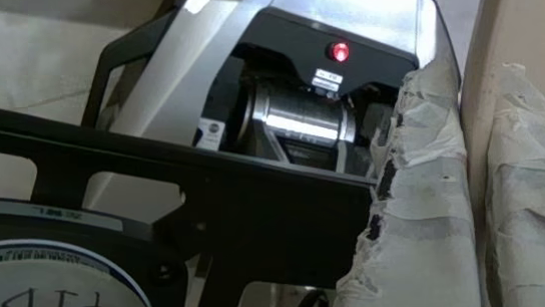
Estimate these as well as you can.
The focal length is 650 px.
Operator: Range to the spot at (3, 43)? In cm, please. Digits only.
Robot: 105.5
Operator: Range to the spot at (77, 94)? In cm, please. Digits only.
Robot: 109.9
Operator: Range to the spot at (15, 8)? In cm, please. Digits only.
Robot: 104.4
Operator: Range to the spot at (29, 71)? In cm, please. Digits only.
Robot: 107.4
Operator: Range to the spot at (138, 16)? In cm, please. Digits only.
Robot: 107.4
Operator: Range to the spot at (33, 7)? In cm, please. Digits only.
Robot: 104.9
